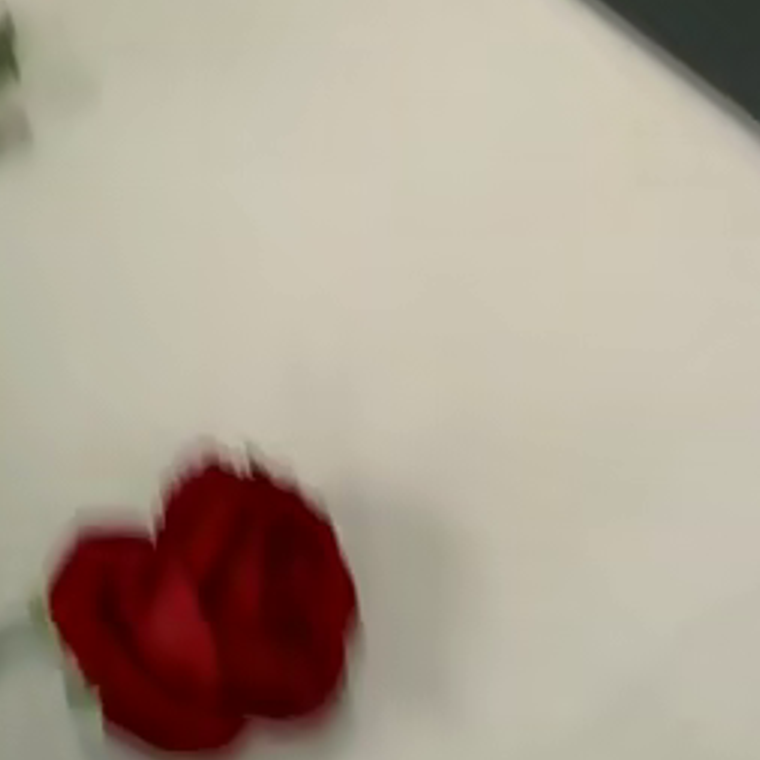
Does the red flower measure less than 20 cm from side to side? Yes.
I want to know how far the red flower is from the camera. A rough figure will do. 33 cm from the camera.
